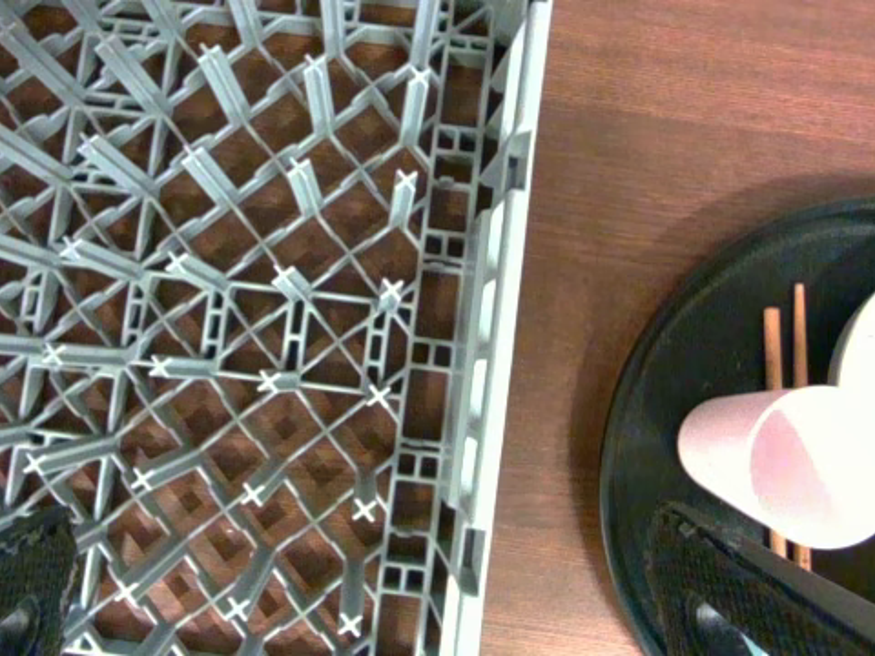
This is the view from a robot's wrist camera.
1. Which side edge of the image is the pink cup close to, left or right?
Right.
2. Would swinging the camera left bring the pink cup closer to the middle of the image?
No.
